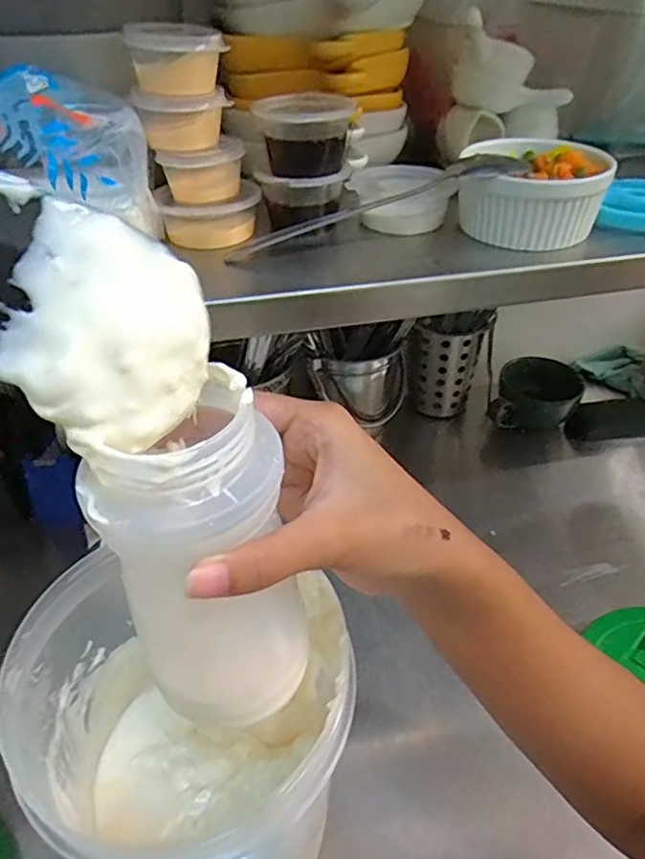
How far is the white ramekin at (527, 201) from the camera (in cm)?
40.0
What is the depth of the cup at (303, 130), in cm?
38.1
